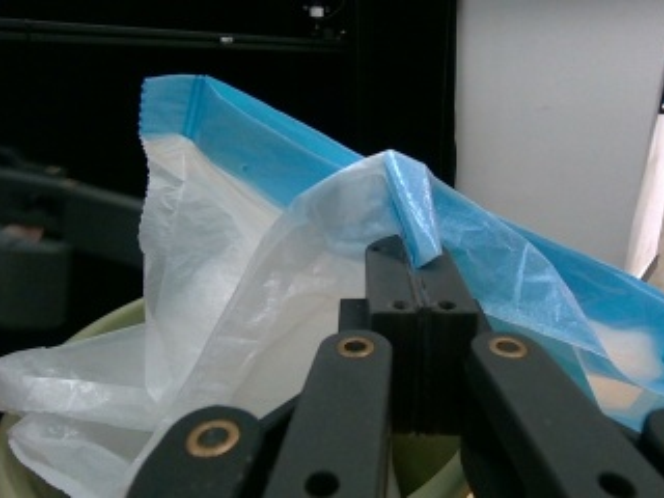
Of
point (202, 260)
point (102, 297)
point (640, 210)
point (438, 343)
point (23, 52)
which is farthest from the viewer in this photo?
point (640, 210)

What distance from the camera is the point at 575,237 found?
168.0 centimetres

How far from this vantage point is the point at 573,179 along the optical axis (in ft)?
5.33

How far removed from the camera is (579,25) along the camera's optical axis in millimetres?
1470

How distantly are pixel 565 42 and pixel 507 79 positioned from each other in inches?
9.26

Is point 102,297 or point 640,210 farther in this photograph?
point 640,210

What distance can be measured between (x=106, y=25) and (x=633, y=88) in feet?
5.08

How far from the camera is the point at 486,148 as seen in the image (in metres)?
1.82

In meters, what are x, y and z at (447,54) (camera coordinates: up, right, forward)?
(0.618, 0.368, 1.408)

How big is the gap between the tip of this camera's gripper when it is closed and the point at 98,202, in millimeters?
135

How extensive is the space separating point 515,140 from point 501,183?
0.19m

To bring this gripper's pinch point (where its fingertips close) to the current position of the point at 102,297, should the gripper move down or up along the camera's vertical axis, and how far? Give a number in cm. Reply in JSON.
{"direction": "down", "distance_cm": 12.6}

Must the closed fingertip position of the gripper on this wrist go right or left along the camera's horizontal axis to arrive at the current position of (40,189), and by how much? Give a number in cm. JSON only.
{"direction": "left", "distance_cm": 13.0}

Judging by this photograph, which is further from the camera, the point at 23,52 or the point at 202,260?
the point at 23,52

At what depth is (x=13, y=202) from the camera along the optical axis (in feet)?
0.59

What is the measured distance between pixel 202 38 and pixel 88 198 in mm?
1124

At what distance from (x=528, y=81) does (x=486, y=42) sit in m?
0.23

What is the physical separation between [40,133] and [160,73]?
30.2cm

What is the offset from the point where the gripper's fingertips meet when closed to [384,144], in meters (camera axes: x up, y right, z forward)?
(0.375, 0.172, 1.470)

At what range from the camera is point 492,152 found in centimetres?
180.9

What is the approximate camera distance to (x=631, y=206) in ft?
5.01

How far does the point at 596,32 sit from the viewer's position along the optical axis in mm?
1444

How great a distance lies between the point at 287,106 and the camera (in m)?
1.44

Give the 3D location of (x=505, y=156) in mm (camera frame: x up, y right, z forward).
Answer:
(373, 702, 1776)

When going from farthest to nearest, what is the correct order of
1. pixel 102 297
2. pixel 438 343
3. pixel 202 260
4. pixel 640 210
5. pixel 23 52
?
1. pixel 640 210
2. pixel 102 297
3. pixel 23 52
4. pixel 202 260
5. pixel 438 343

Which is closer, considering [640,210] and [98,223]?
[98,223]

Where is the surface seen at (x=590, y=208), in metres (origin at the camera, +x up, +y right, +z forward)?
(0.151, 0.967, 1.616)
